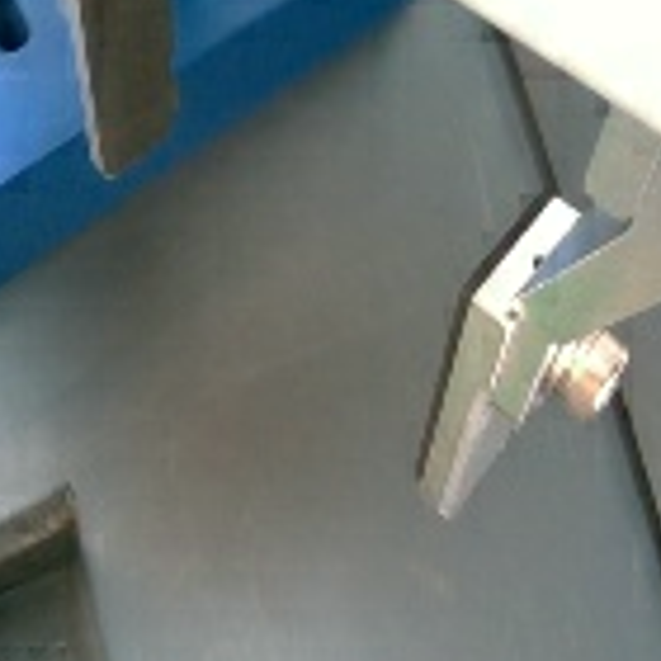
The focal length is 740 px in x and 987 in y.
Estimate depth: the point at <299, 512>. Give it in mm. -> 256
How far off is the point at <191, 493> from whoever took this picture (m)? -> 0.246
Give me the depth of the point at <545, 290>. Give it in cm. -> 10.7
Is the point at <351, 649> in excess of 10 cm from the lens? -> Yes
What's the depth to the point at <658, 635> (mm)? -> 287
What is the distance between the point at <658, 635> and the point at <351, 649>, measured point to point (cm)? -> 12.2
